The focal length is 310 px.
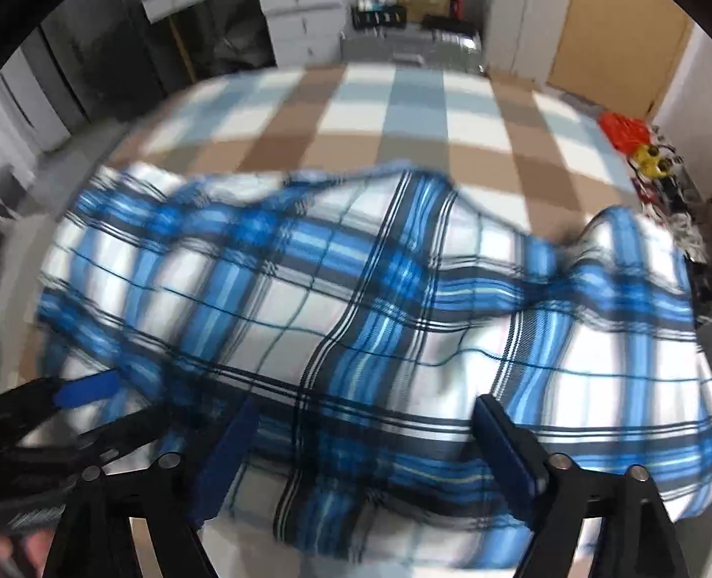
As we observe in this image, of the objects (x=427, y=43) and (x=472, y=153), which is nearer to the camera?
(x=472, y=153)

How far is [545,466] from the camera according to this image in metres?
0.07

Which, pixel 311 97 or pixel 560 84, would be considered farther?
pixel 560 84

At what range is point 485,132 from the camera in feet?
1.00

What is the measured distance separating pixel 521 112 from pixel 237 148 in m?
0.37

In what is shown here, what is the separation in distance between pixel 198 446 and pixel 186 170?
34.2 cm

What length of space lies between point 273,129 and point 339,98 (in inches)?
3.77

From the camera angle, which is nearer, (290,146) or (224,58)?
(290,146)

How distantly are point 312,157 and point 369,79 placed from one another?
187 millimetres

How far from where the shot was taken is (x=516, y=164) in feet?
0.93

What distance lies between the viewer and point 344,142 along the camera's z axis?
304mm

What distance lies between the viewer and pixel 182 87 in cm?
116.9

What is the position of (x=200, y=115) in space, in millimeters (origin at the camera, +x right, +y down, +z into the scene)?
(-230, -259, 365)

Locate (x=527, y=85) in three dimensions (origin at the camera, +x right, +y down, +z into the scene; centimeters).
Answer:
(66.7, -82.6, 89.5)

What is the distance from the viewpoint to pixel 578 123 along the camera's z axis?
1.083 ft

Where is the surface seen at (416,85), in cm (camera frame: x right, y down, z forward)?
(8.0, -28.1, 35.5)

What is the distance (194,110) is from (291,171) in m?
0.26

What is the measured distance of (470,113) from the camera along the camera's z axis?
1.064 ft

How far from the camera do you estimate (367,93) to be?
1.144 feet

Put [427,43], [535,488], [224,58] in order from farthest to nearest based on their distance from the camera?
[224,58]
[427,43]
[535,488]

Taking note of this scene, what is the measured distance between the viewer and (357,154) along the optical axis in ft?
0.97

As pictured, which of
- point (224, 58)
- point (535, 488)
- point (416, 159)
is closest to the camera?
point (535, 488)

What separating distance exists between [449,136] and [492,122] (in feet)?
0.25
